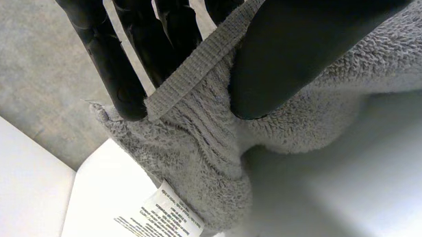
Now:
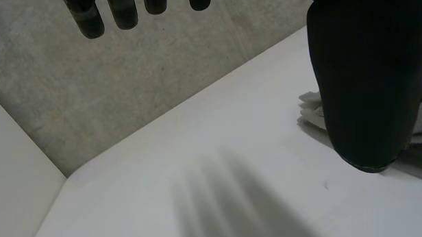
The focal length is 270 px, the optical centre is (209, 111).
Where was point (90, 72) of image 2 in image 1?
[78, 72]
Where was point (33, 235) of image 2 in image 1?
[63, 221]
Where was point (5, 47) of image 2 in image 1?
out of view
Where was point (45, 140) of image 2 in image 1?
[49, 141]
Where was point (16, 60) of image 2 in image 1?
[6, 73]
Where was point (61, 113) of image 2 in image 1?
[58, 114]
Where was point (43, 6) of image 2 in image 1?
[21, 18]
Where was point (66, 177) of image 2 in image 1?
[75, 170]
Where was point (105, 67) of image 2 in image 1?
[91, 66]
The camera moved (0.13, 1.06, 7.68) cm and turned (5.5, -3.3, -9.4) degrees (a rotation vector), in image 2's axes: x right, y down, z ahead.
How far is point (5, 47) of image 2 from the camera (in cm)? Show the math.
In image 1: out of view, so can't triangulate
Depth ≈ 59.5 cm
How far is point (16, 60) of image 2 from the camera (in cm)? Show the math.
In image 1: (6, 73)
Lens distortion: small
With the camera's turn undone = (6, 73) rotated by (-5.5, 3.3, 9.4) degrees = (38, 70)
Disparity in x = 38 − 16 = 22 px
Pixels from centre = 38 − 209 = -171 px
Depth = (focal length × move right − pixels from centre × move ahead) ÷ disparity = (270 × 0.13 − (-171) × 7.68) ÷ 22 = (35.1 − (-1313.28)) ÷ 22 = 1348.38 ÷ 22 = 61.3 cm
